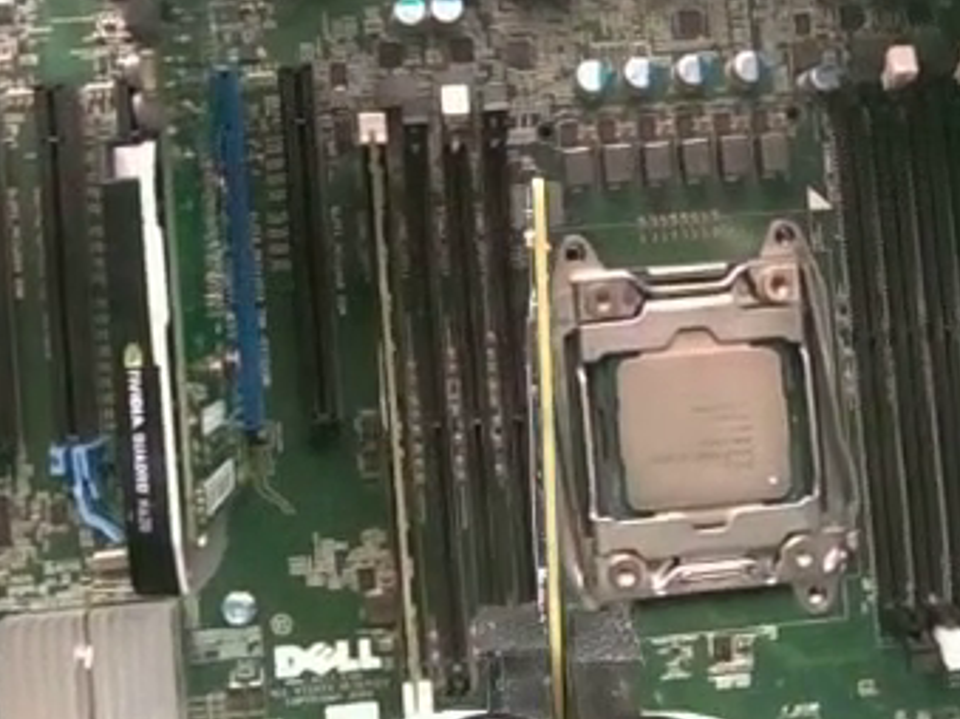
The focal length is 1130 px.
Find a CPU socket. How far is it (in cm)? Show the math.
Location: (698, 400)
Endpoints: (690, 268), (718, 589)
Apparent size = √((718 − 690)² + (589 − 268)²) = 322 px
Real size ≈ 8.2 cm
Distance from the camera = focal length × real size ÷ apparent size = 1130 × 8.2 ÷ 322 = 28.8 cm
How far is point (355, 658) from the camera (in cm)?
28.5
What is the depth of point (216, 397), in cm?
24.5
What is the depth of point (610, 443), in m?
0.288
